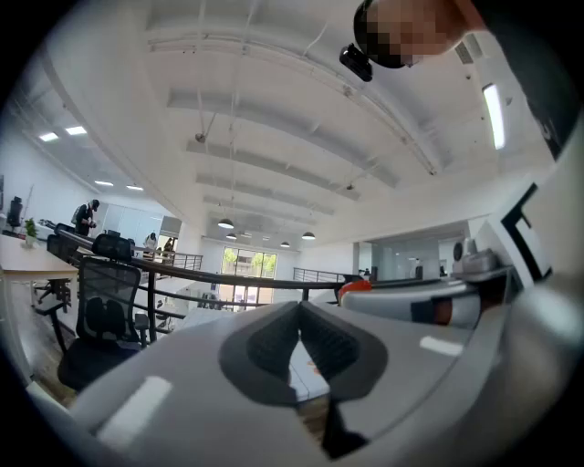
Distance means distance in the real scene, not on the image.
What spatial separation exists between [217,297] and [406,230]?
851.9 cm

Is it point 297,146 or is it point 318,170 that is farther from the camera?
point 318,170

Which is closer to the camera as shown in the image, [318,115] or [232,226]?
[318,115]

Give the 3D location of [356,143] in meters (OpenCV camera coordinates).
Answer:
(1.310, -1.932, 2.497)

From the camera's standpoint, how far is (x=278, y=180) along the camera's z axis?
4.230 metres

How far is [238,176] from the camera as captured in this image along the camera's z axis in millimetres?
4114

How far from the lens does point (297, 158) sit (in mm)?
3264

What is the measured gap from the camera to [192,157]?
10.028 feet

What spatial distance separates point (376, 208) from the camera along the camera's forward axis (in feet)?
14.194

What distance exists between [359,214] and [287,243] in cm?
373.3

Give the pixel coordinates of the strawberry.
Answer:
(354, 285)

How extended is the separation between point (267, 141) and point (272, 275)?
599.2 cm

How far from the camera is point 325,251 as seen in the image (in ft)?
20.133

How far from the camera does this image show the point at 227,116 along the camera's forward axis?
6.672 feet

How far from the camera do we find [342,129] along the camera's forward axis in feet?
7.234

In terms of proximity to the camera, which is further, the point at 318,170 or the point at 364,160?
the point at 318,170

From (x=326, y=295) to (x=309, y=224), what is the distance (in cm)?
409.8

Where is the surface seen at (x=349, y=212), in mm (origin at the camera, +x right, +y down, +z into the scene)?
(2173, -850, 5203)
